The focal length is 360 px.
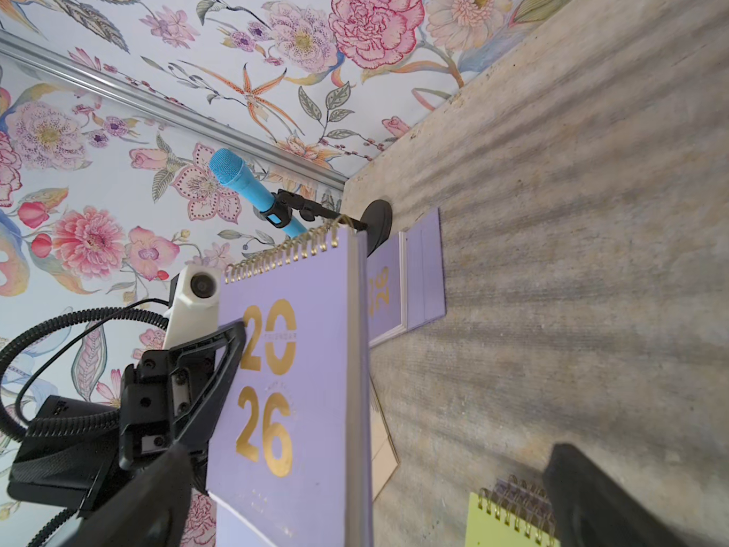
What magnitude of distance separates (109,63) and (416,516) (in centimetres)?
88.9

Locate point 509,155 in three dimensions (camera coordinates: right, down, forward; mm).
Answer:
(167, -128, 415)

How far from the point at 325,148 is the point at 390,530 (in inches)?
27.54

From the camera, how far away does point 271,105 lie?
28.20 inches

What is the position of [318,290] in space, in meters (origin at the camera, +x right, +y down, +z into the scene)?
(-0.022, 0.007, 0.170)

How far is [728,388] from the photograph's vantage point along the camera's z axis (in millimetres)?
211

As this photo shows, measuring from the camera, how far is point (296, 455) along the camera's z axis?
16.6 cm

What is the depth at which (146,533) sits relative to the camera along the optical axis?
7.5 centimetres

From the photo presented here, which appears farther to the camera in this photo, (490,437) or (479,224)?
(479,224)

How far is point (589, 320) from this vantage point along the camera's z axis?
29.0 cm

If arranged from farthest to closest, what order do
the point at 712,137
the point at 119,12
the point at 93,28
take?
the point at 93,28, the point at 119,12, the point at 712,137

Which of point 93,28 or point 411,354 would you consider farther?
point 93,28

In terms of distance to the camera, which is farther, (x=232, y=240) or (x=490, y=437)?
(x=232, y=240)

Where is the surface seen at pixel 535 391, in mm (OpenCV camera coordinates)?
(150, 96, 316)

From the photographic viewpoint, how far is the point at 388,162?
708 millimetres

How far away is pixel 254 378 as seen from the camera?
0.207 metres

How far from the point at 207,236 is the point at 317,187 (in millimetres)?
298

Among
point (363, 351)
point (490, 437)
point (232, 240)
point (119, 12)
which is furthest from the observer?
point (232, 240)

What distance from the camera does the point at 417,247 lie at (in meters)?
0.533

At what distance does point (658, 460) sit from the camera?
0.231 metres

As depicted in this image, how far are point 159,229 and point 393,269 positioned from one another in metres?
0.535

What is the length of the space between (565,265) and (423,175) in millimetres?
304

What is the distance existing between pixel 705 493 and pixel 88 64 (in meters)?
1.029
